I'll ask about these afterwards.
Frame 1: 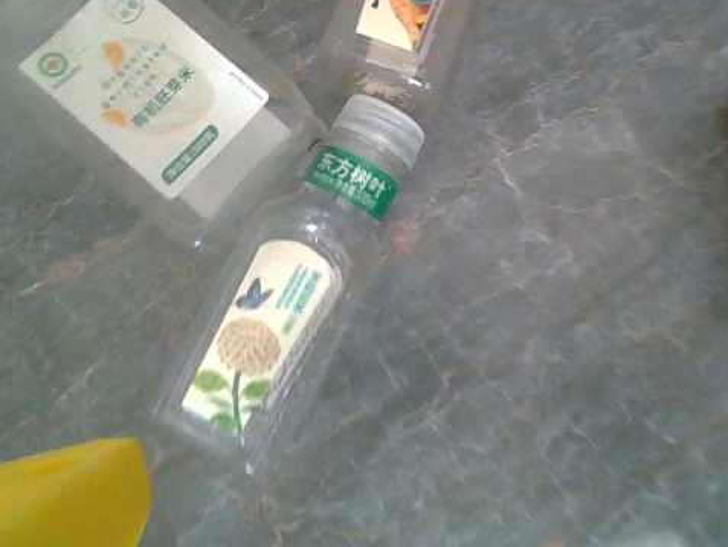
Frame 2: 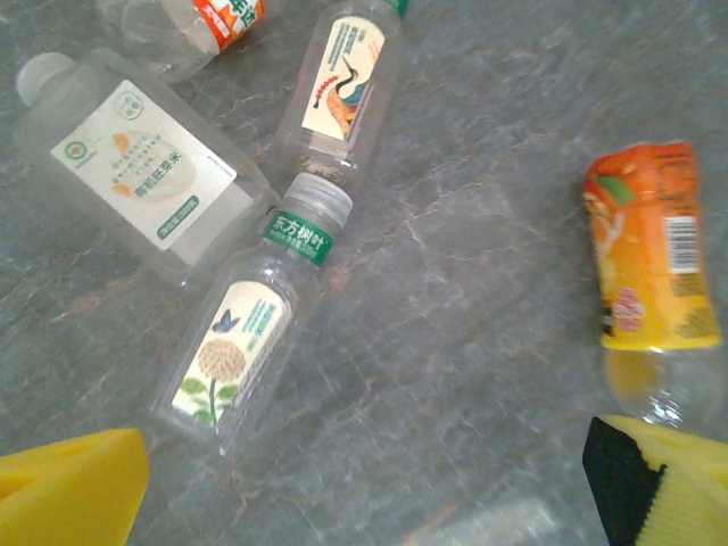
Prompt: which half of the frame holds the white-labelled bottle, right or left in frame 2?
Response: Left.

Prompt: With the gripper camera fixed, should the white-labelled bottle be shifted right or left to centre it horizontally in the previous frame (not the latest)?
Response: Right.

